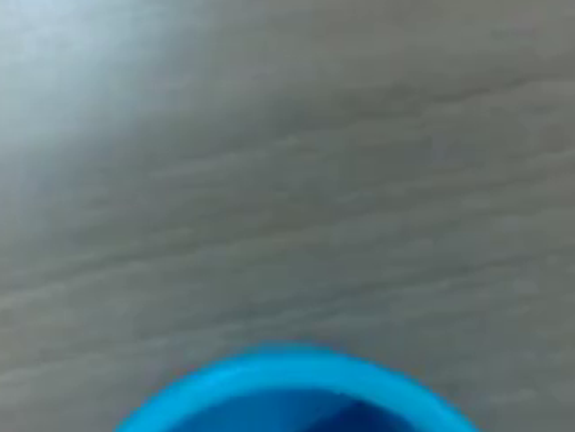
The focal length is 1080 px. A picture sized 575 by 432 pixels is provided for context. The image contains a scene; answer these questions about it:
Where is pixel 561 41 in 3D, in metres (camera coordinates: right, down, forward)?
(0.070, -0.044, 0.288)

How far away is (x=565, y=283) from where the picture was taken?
29.1 centimetres

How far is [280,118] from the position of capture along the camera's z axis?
0.287 m

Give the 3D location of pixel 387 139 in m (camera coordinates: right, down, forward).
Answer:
(0.026, -0.020, 0.288)

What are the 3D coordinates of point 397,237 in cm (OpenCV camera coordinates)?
(2.9, 0.6, 28.9)

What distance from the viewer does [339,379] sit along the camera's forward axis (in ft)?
0.708

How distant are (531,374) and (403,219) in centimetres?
5.4

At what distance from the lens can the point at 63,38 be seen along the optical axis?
284 millimetres

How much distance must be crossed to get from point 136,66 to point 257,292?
0.220 ft

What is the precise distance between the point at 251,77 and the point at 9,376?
0.336 feet

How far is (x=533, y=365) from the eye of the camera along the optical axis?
0.291 metres

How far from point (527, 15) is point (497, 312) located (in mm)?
77

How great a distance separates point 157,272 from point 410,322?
2.70 inches

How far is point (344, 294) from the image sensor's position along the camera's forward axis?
11.38 inches

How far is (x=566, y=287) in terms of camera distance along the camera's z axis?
0.954 feet

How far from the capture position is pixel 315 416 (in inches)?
11.18

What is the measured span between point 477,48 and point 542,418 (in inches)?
3.89

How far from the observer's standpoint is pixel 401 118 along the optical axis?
0.288 m
